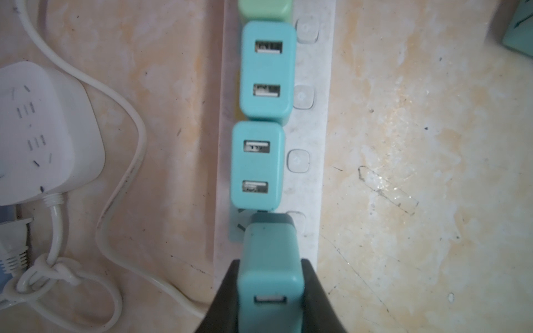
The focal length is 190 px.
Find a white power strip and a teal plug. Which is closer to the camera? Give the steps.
White power strip: at (311, 184), depth ~ 13.3 cm
Teal plug: at (269, 250), depth ~ 7.9 cm
Compare the depths: 7.9 < 13.3
Closer: teal plug
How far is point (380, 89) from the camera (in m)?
0.154
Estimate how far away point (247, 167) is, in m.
0.089
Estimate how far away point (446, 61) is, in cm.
14.9
